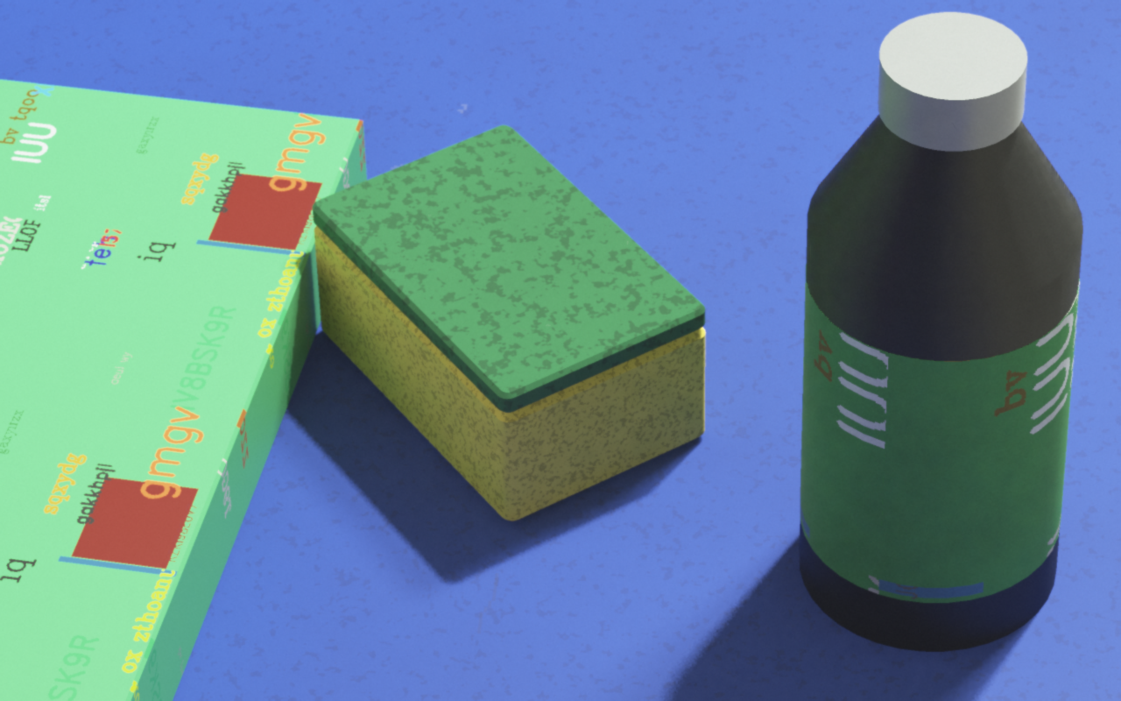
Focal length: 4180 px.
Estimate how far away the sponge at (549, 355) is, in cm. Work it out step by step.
Actual span ≈ 9.4 cm
Edges: (377, 176), (648, 458)
Span in pixels = √((648 − 377)² + (458 − 176)²) = 391 px
Depth = focal length × actual span ÷ span in pixels = 4180 × 9.4 ÷ 391 = 100.5 cm
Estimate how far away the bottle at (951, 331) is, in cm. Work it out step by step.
Actual span ≈ 5.7 cm
Edges: (804, 327), (1074, 336)
Span in pixels = √((1074 − 804)² + (336 − 327)²) = 270 px
Depth = focal length × actual span ÷ span in pixels = 4180 × 5.7 ÷ 270 = 88.2 cm
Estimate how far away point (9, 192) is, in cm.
100.9
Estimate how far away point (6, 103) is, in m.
1.036
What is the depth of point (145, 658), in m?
0.887
